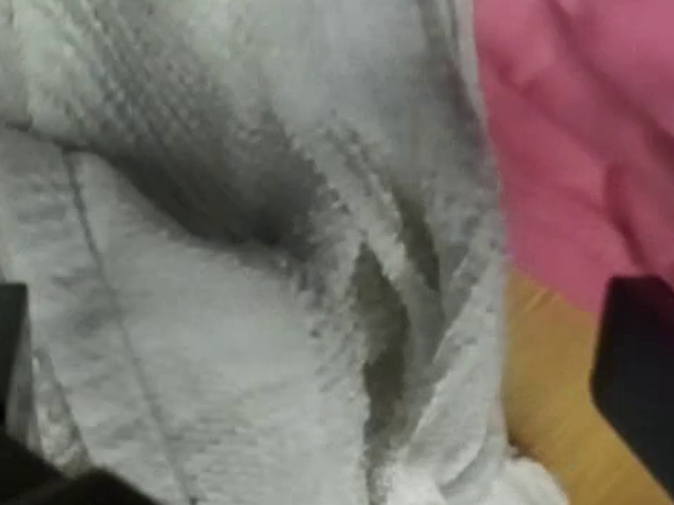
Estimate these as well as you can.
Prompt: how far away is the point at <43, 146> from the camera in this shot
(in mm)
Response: 185 mm

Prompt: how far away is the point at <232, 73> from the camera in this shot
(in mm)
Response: 219 mm

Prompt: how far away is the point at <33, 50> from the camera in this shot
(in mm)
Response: 209 mm

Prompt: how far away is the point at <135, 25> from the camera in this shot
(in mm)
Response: 215 mm

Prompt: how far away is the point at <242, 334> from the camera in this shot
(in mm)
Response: 190 mm

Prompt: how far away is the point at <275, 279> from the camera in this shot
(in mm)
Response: 191 mm

